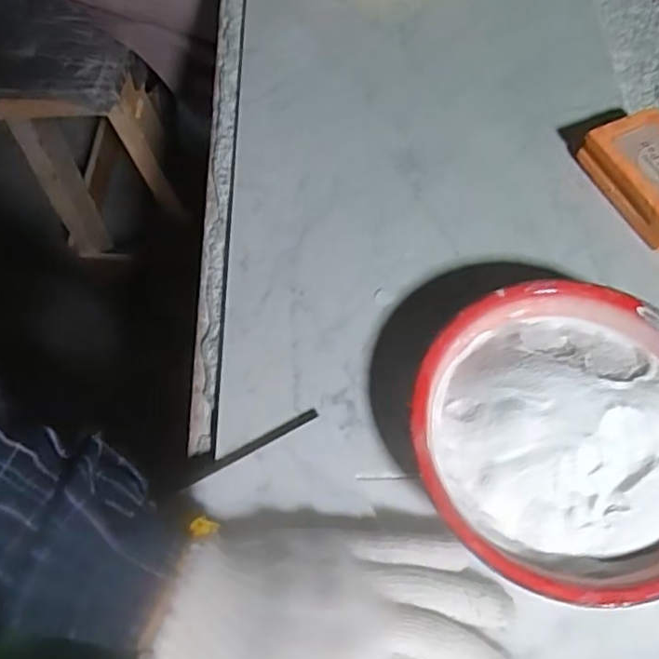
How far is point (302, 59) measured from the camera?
530mm

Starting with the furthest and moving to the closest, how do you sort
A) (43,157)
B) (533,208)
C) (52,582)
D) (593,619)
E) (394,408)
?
(43,157) → (533,208) → (394,408) → (593,619) → (52,582)

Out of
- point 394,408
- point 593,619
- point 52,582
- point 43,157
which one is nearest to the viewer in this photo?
point 52,582

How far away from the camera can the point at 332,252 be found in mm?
442

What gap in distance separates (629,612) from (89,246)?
105.3 centimetres

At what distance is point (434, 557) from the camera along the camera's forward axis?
0.339 m

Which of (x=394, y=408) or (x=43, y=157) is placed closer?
(x=394, y=408)

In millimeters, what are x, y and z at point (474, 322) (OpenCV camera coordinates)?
(83, -5, 369)

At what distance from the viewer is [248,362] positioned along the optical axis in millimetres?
415

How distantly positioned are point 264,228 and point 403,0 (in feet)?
0.860

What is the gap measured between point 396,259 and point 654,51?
29.9 cm

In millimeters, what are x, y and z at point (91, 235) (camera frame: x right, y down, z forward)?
(-416, -168, 1145)

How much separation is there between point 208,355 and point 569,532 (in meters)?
0.246

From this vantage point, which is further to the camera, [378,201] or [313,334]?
[378,201]

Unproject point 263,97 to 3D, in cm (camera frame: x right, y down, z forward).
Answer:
(-5.3, -18.9, 51.7)

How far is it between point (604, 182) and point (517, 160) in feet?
0.204

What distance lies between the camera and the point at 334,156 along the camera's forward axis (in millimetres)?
490

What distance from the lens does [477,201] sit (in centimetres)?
44.7

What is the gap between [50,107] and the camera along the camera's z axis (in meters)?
0.857

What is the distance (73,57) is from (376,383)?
66.2 centimetres

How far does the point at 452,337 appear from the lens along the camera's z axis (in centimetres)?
36.3

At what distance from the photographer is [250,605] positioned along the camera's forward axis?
30.3 centimetres

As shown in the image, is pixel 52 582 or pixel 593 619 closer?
pixel 52 582
